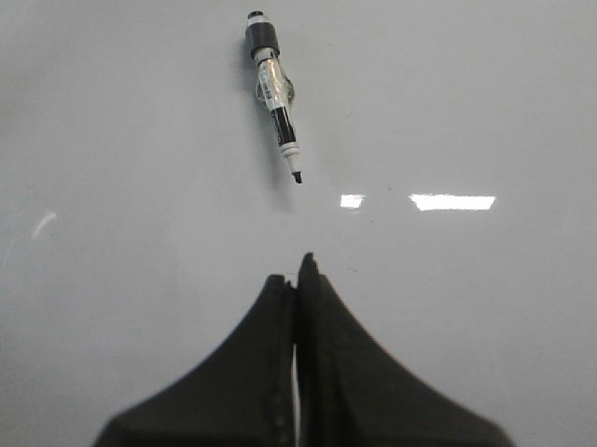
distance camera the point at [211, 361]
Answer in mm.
About 78 millimeters.
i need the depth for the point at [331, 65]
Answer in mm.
Somewhere near 373 millimeters.
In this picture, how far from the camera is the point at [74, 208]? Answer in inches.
14.3 inches from the camera.
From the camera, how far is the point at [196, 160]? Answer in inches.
It's about 14.4 inches away.
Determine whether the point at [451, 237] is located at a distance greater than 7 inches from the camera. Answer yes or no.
yes
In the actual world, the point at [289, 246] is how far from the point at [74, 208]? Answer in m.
It's about 0.173 meters.
